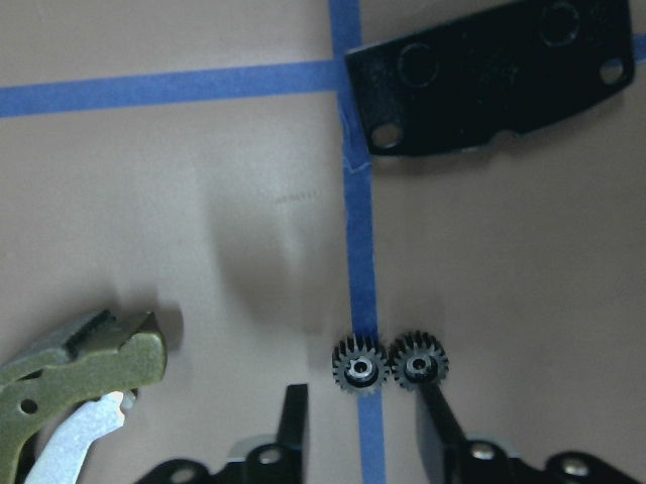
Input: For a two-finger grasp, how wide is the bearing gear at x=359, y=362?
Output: approximately 2.1 centimetres
